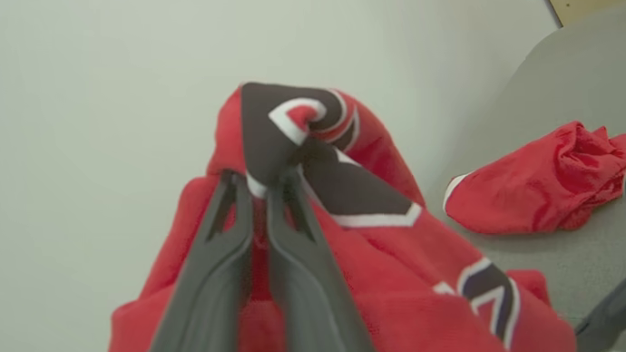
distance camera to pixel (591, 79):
842 mm.
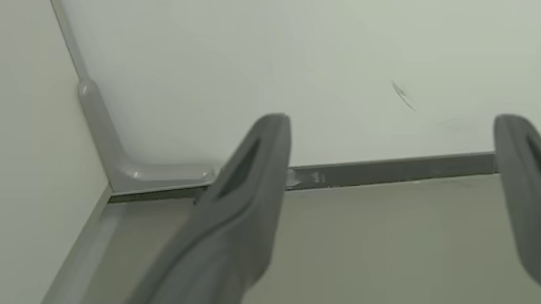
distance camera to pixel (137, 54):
872 mm.
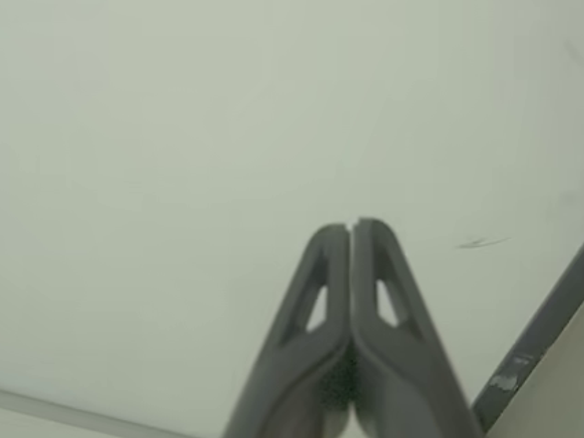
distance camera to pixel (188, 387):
973 mm.
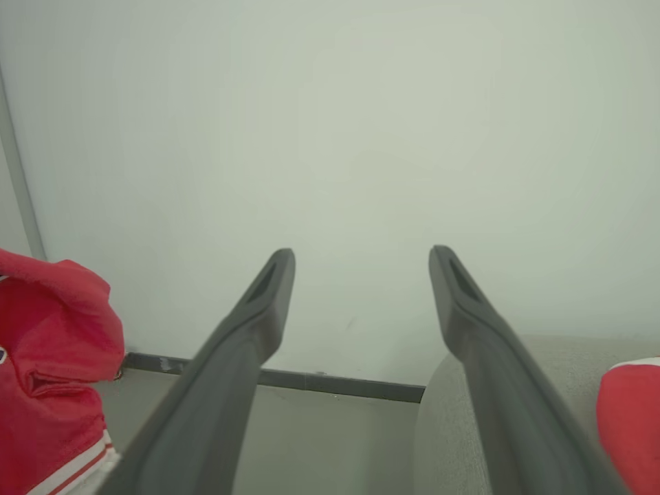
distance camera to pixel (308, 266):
731 mm.
